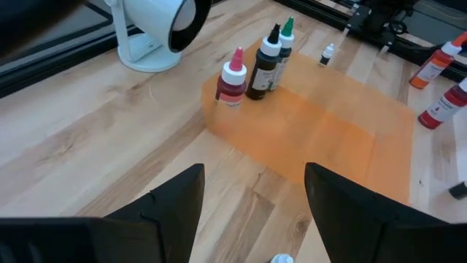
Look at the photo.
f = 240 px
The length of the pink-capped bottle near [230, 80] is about 62 mm.
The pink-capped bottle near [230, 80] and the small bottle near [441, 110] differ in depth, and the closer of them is the pink-capped bottle.
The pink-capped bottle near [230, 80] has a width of 27 mm.
